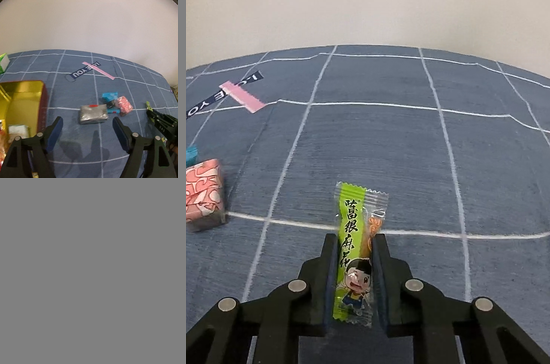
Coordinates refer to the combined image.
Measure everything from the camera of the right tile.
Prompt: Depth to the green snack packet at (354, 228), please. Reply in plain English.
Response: Along the camera's viewing axis, the green snack packet at (354, 228) is 11.8 cm out.

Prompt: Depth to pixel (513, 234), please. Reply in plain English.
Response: Along the camera's viewing axis, pixel (513, 234) is 13.2 cm out.

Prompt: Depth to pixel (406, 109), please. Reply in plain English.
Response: Along the camera's viewing axis, pixel (406, 109) is 20.8 cm out.

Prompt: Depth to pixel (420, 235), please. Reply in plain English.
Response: Along the camera's viewing axis, pixel (420, 235) is 13.5 cm out.

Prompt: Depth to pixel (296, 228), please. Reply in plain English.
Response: Along the camera's viewing axis, pixel (296, 228) is 13.7 cm out.

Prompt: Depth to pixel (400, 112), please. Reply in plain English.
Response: Along the camera's viewing axis, pixel (400, 112) is 20.5 cm out.

